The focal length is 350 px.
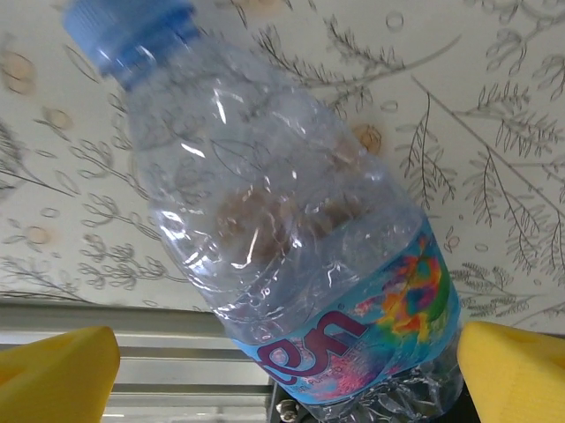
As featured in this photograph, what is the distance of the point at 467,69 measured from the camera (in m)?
0.13

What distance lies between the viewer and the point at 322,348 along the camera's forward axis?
123 millimetres

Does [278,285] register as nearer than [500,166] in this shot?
Yes

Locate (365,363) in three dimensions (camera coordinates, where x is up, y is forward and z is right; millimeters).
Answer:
(-56, 126, 30)

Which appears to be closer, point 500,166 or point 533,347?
point 533,347

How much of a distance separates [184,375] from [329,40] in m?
0.19

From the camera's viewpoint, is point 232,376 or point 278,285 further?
point 232,376

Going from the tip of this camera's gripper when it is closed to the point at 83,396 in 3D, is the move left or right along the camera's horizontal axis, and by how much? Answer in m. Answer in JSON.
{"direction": "left", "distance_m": 0.048}

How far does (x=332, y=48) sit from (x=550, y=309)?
19.6 cm

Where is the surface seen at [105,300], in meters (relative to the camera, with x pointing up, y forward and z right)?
(-0.044, 0.168, -0.088)

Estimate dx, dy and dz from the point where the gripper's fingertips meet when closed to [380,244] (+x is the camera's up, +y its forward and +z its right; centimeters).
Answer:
(2.4, 2.8, 3.2)

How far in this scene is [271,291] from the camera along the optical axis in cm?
11.8

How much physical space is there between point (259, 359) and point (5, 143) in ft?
0.42

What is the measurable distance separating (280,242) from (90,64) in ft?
0.30

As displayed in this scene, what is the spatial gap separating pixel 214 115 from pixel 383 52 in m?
0.07

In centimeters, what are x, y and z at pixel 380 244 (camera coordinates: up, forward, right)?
(-1.2, 12.1, 3.4)

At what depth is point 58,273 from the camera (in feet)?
0.52

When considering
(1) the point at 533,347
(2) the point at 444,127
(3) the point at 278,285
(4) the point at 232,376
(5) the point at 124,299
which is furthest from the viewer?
(4) the point at 232,376

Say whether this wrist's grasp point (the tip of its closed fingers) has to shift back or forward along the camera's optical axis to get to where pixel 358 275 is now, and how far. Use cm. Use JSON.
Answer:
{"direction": "forward", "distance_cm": 2.5}

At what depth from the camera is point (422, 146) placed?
147 mm

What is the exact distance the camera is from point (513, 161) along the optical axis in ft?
0.51

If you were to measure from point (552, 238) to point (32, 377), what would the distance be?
217 mm

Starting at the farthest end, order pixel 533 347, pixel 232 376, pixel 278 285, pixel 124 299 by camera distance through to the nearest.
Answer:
pixel 232 376 → pixel 124 299 → pixel 278 285 → pixel 533 347

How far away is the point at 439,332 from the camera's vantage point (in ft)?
0.42

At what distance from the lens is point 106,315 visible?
17.2cm

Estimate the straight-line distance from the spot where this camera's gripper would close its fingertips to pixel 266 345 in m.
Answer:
0.03

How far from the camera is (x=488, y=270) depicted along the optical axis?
182 millimetres
